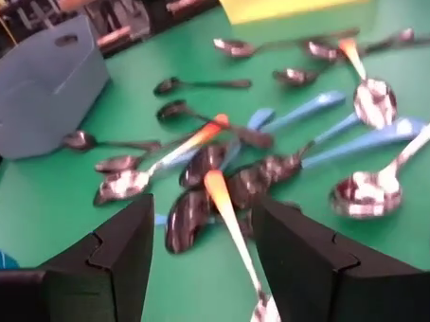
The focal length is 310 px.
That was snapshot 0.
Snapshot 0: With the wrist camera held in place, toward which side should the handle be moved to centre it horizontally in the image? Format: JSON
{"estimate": "left"}
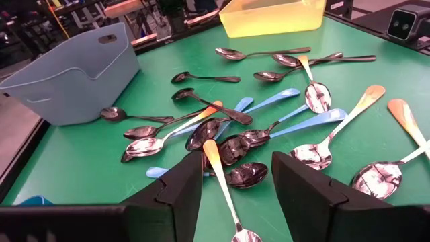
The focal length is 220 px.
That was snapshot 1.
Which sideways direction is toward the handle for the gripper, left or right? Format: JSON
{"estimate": "right"}
